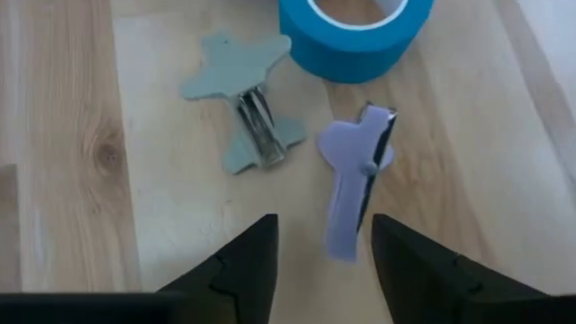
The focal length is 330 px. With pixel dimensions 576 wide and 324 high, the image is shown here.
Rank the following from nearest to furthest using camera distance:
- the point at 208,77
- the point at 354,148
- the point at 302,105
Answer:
the point at 354,148
the point at 208,77
the point at 302,105

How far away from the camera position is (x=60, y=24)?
15.0 centimetres

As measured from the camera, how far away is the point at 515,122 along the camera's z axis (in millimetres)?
142

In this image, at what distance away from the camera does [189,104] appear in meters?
0.14

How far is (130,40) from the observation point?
149 mm

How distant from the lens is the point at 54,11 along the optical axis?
0.15 metres

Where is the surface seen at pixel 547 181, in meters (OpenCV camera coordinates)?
(0.113, 0.008, 0.136)

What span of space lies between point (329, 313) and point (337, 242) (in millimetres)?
35

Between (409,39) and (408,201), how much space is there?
65 mm

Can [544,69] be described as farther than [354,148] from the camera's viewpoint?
Yes

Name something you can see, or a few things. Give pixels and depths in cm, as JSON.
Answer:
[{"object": "purple staple remover", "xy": [356, 183], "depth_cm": 10.1}]

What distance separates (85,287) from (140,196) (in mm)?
40

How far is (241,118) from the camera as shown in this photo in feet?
0.42

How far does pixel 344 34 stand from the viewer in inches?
4.84

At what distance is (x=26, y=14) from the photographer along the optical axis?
0.15 meters

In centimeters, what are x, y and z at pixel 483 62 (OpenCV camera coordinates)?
(9.1, -4.6, 14.9)

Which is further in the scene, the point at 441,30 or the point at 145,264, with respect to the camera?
the point at 441,30
